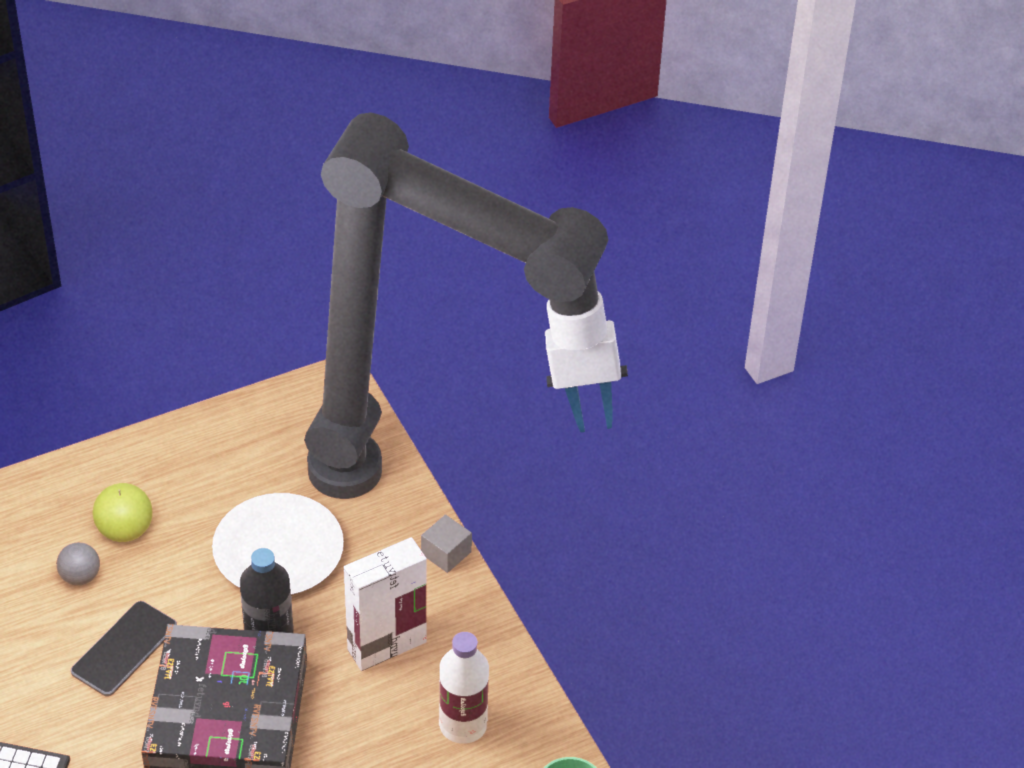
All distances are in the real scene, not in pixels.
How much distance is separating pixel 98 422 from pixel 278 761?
1.612m

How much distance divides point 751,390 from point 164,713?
181.9 centimetres

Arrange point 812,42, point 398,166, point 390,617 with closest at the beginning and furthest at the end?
point 398,166 → point 390,617 → point 812,42

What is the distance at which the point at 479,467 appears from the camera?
434.2 centimetres

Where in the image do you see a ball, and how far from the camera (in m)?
(78,563), 3.108 m

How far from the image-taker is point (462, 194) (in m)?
2.823

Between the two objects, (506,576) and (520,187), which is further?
(520,187)

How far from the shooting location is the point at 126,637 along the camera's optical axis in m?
3.083

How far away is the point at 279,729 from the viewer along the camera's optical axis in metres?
2.931

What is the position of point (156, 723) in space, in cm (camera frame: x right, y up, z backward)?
(-43.6, -41.7, -293.2)

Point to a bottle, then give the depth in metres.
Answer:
[266, 594], 2.996 metres

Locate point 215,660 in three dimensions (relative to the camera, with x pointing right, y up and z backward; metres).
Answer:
(-0.372, -0.347, -2.998)

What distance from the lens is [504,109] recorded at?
16.405 feet

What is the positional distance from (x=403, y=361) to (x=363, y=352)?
144.6 centimetres

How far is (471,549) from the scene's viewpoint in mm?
3196

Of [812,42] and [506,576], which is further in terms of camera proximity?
[506,576]

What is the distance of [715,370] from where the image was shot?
451.8 cm

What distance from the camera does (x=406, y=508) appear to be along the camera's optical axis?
10.659 feet

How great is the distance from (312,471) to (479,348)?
1324mm
